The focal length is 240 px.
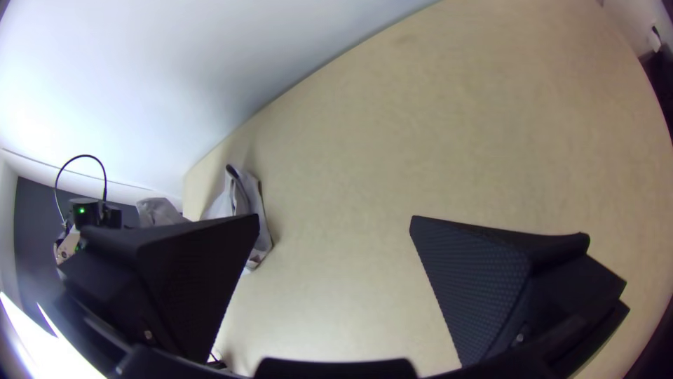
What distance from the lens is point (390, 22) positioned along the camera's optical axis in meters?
0.351

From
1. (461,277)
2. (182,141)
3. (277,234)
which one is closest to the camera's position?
(461,277)

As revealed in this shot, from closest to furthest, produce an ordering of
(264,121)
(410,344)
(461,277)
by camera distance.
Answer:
(461,277) < (410,344) < (264,121)

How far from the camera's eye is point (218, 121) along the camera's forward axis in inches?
21.22

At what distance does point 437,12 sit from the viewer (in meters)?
0.268

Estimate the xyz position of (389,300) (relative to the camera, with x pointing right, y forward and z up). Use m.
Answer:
(0.063, 0.241, -0.162)

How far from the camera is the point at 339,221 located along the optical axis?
1.018 ft

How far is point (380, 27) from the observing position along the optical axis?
0.359 metres

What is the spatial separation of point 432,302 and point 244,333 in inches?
16.80

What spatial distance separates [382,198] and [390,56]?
7.63 inches

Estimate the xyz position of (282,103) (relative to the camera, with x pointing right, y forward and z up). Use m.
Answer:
(-0.102, 0.449, 0.109)

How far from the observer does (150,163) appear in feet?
2.138

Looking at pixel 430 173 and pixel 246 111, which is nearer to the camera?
pixel 430 173

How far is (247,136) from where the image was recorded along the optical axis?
51.0 centimetres

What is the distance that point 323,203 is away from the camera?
13.15 inches

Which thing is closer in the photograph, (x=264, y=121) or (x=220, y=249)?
(x=220, y=249)

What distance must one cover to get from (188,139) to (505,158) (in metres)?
0.696

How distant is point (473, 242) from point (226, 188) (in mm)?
528

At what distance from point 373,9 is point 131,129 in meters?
0.640

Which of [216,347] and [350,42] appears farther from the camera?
[216,347]

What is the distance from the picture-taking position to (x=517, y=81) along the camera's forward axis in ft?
0.639

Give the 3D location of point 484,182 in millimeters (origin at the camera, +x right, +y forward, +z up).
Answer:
(149, 207, -23)

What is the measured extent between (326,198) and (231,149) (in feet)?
1.099
